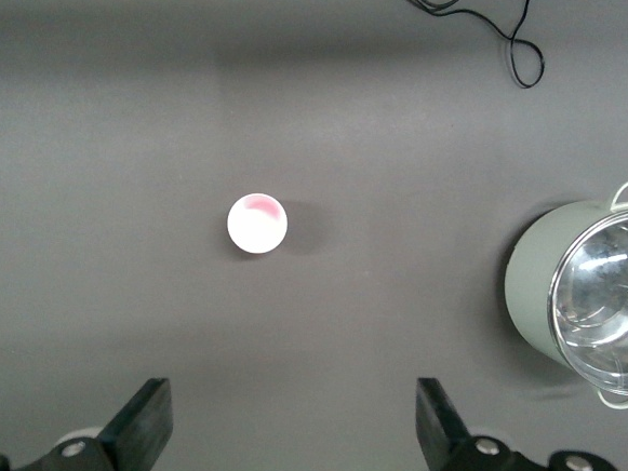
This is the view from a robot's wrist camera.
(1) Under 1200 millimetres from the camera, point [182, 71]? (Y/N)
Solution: Y.
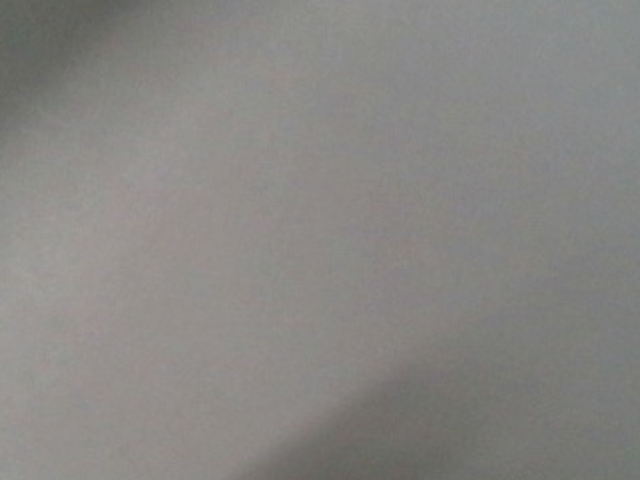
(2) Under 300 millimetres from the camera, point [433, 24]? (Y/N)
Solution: N.
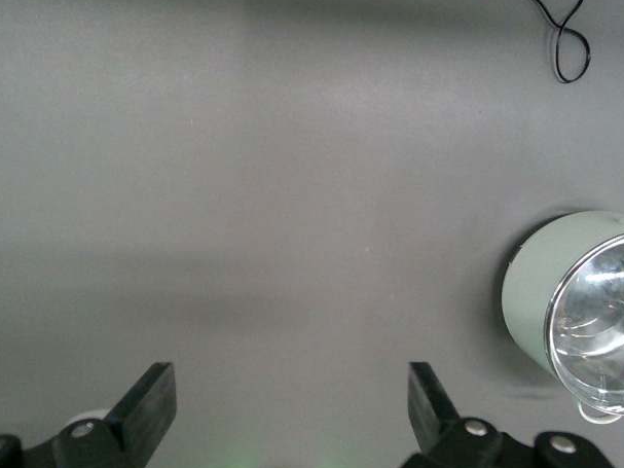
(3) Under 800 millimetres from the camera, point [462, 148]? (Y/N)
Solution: Y.
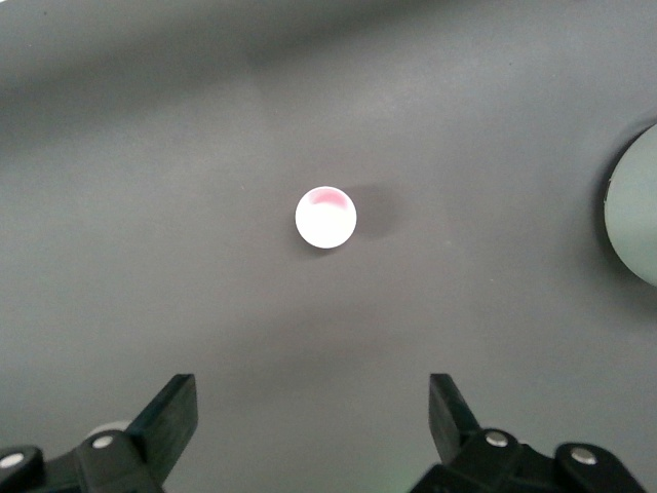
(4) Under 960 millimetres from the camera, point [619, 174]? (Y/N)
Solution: Y.
